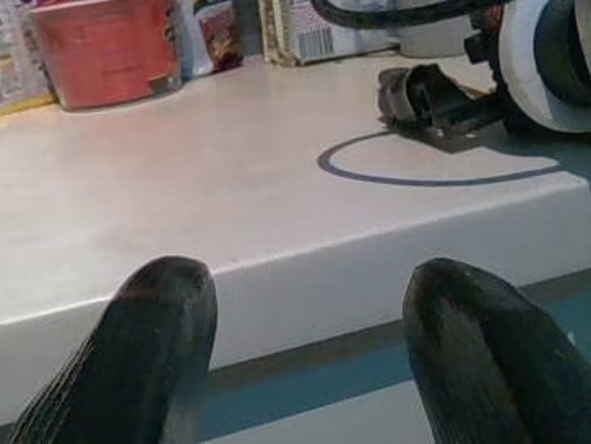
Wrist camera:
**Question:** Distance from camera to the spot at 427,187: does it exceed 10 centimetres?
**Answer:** Yes

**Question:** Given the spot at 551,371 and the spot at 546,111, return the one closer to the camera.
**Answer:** The spot at 551,371

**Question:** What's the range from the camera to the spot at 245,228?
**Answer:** 24.5 centimetres

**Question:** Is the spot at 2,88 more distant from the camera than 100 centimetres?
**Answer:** No

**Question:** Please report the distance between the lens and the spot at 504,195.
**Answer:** 24.0 centimetres

